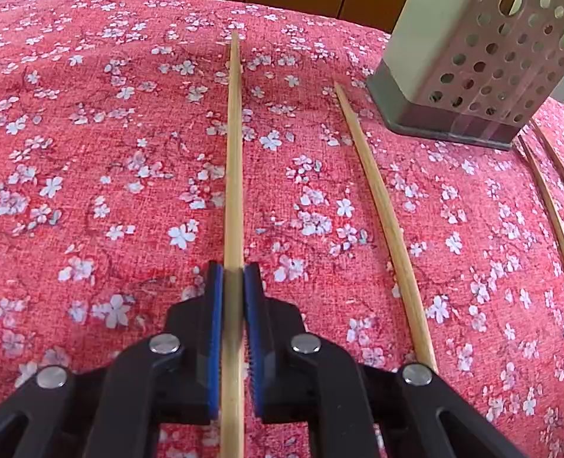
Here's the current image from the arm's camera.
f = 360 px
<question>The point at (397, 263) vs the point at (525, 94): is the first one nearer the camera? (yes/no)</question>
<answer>yes</answer>
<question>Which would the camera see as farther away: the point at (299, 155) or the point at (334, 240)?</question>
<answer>the point at (299, 155)</answer>
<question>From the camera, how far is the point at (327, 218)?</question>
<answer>6.2 inches</answer>
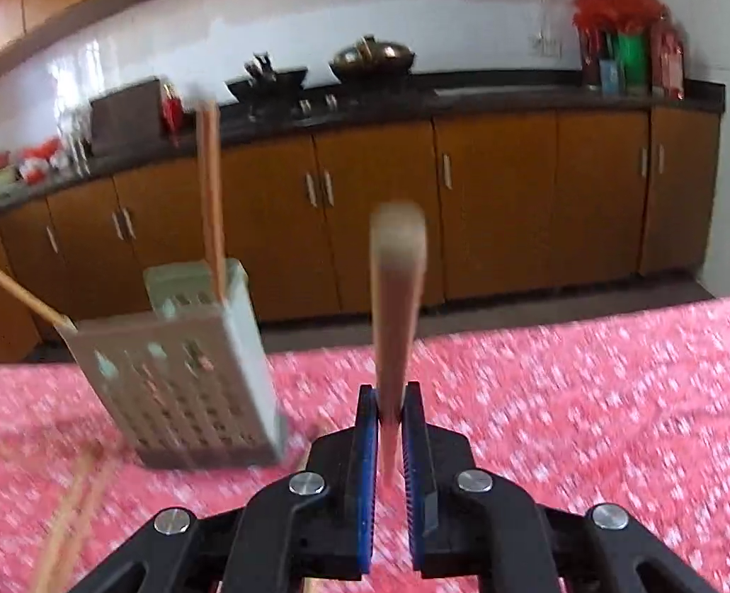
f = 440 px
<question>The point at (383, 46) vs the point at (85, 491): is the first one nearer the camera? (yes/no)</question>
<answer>no</answer>
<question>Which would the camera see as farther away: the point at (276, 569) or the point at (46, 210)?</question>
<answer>the point at (46, 210)</answer>
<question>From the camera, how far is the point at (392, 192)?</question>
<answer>54.3 inches</answer>
